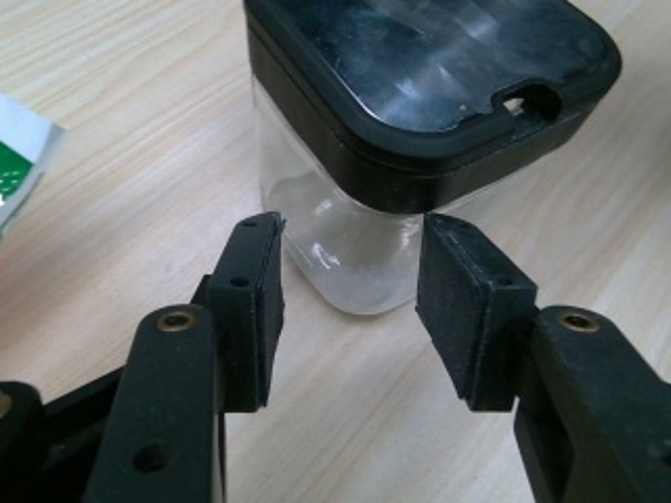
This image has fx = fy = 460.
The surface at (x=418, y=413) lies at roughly 5.8 in from the camera.
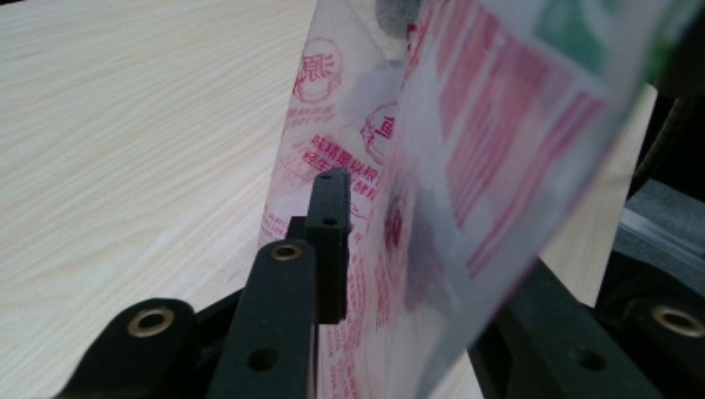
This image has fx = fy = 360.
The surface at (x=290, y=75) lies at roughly 13.9 in from the camera.
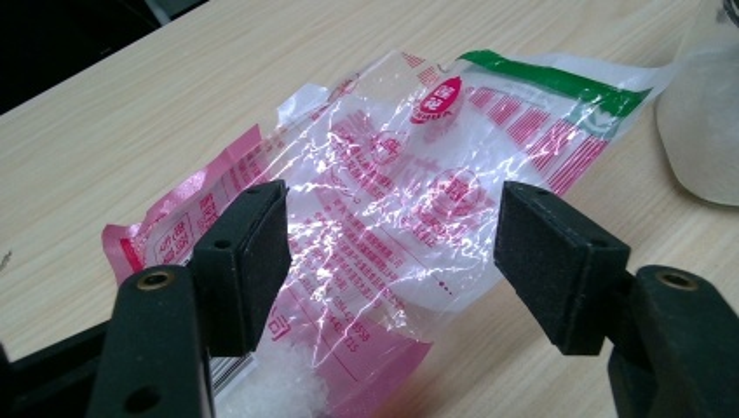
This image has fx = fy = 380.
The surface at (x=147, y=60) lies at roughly 14.0 in from the camera.
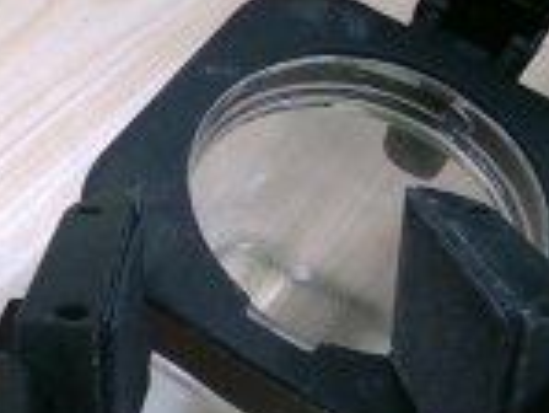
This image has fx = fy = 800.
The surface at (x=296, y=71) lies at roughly 5.9 in from the camera.
